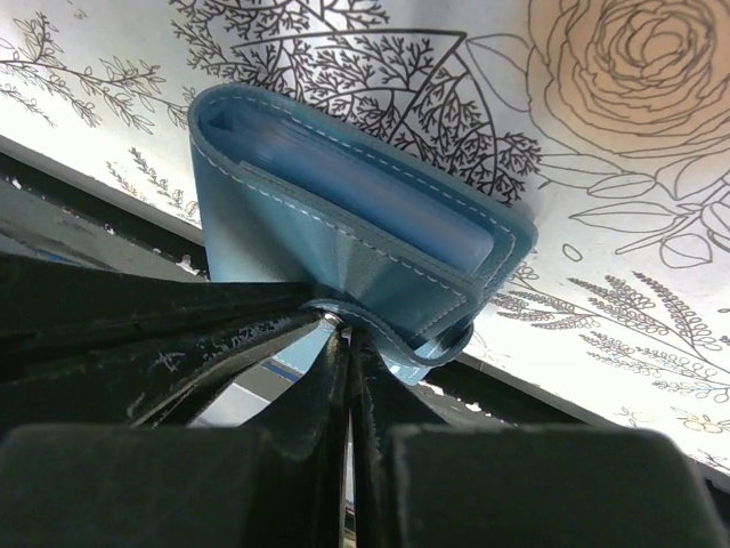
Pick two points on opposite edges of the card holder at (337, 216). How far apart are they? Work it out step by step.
Actual size ≈ 7.3 cm
Edge pixels: (193, 156), (483, 306)
Size in pixels = √((483 − 193)² + (306 − 156)²) = 326 px
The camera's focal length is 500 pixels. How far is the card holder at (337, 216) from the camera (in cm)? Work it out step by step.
Depth = focal length × actual size / size in pixels = 500 × 7.3 / 326 = 11.2 cm
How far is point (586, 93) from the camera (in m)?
0.08
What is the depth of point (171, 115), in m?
0.13
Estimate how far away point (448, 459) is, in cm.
3.2
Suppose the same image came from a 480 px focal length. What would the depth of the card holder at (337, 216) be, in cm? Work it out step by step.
Depth = focal length × actual size / size in pixels = 480 × 7.3 / 326 = 10.7 cm
